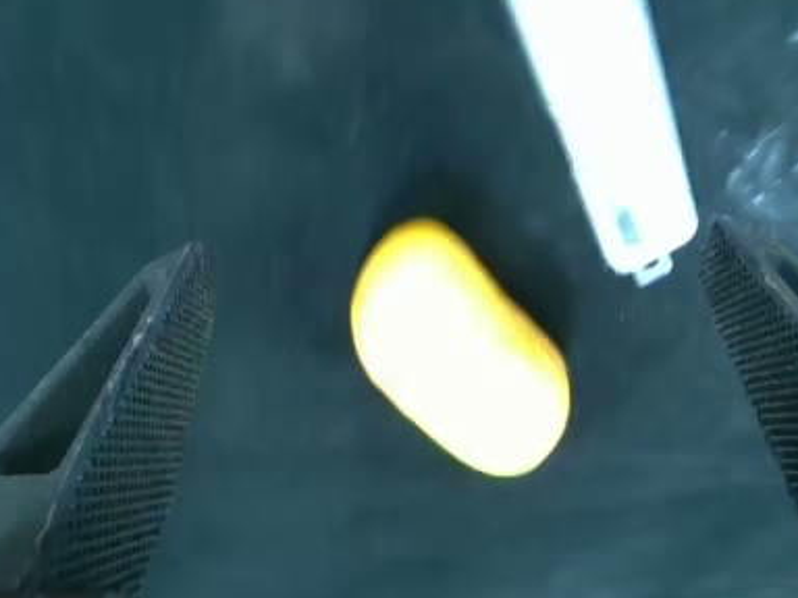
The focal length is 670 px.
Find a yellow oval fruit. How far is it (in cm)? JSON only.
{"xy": [460, 356], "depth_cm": 23.3}
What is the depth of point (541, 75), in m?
0.229
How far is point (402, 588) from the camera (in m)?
0.366
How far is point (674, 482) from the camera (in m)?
0.370
